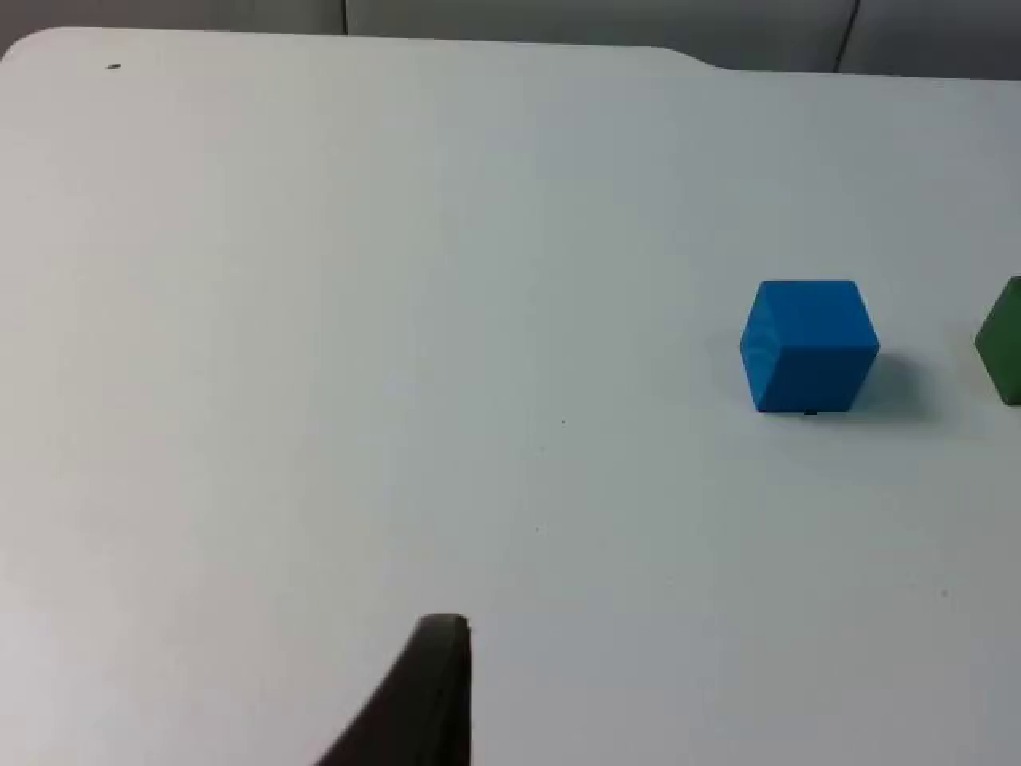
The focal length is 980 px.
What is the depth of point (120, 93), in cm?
68.4
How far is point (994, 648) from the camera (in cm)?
43.9
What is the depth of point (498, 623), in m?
0.43
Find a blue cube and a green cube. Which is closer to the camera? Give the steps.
Blue cube: pixel (809, 343), depth ≈ 48.5 cm
Green cube: pixel (997, 342), depth ≈ 54.1 cm
Compare the depths: 48.5 < 54.1
Closer to the camera: blue cube
